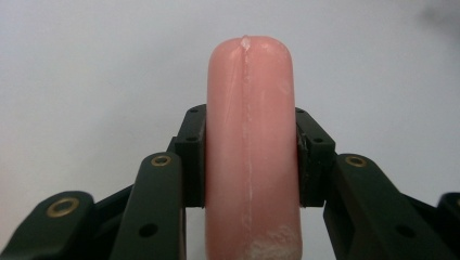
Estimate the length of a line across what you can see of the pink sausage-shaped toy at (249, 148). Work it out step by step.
Real size ≈ 3.0 cm
Edge pixels: (206, 149), (295, 147)
Size in pixels = √((295 - 206)² + (149 - 147)²) = 89 px
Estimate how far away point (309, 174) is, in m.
0.08
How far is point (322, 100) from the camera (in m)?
0.20
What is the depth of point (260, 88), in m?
0.07
